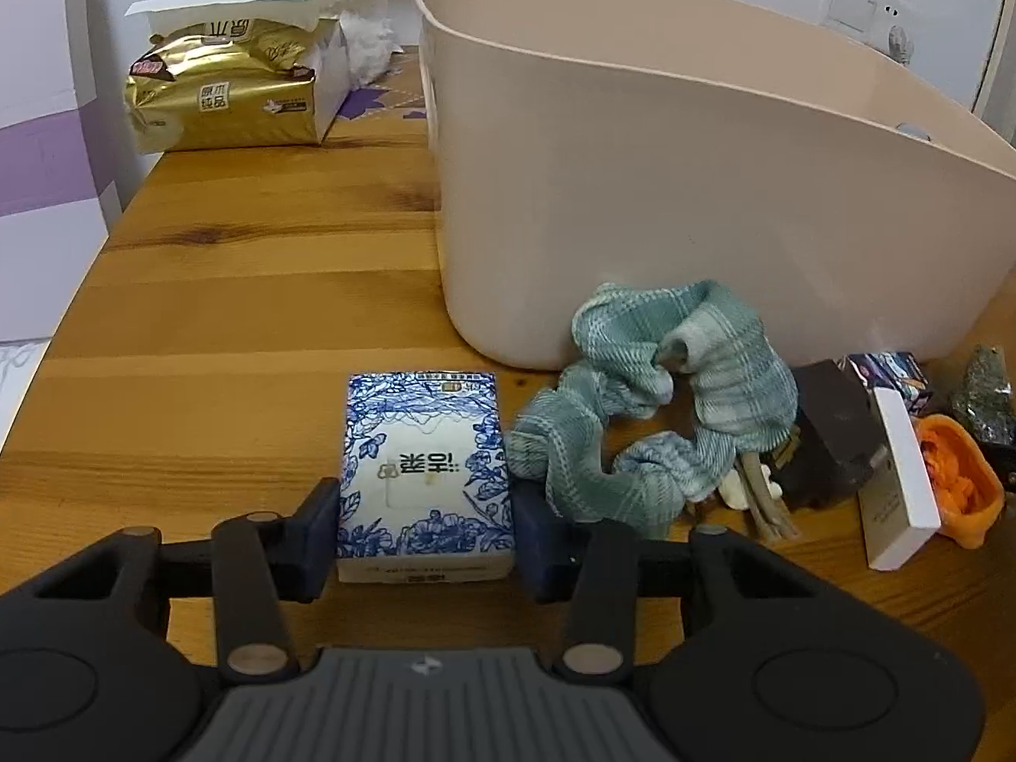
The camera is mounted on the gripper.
teleop here, will the blue-and-white floral tissue pack fit between the pads at 20 millimeters open? True or false?
False.
Find the real distance, not the image one, between the gold packet at [236, 83] and the beige plastic bin at [631, 131].
A string stretched from the gold packet at [236, 83] to the beige plastic bin at [631, 131] would measure 285 millimeters.
